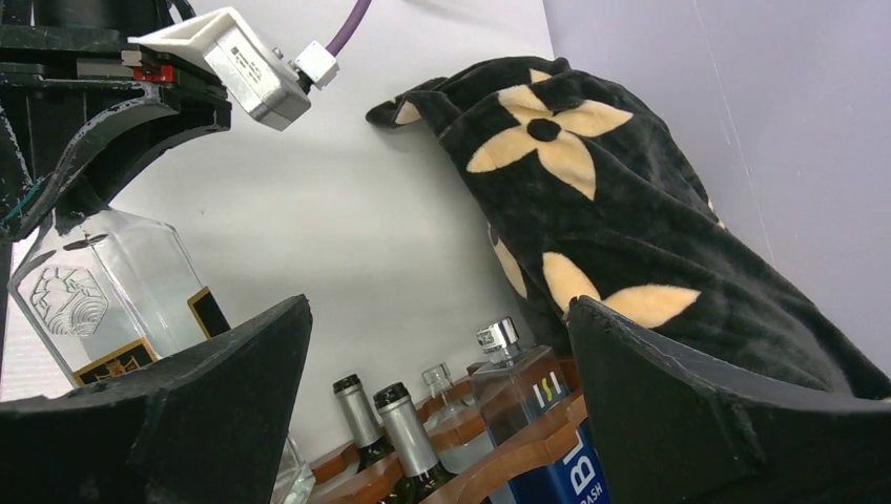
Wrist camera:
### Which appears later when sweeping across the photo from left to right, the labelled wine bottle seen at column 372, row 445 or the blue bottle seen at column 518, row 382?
the blue bottle

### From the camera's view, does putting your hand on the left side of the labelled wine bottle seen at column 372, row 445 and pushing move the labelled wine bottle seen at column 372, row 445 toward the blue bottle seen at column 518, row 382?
yes

